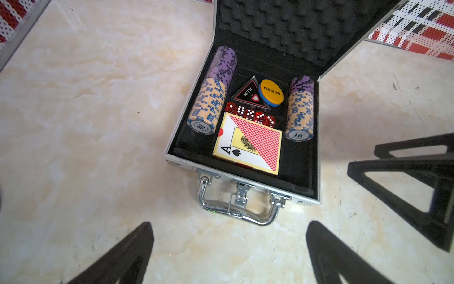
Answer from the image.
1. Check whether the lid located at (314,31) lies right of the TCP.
yes
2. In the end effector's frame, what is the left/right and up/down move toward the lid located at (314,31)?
Move 0.128 metres right and 0.117 metres up.
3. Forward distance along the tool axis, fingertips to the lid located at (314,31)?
0.214 metres more.
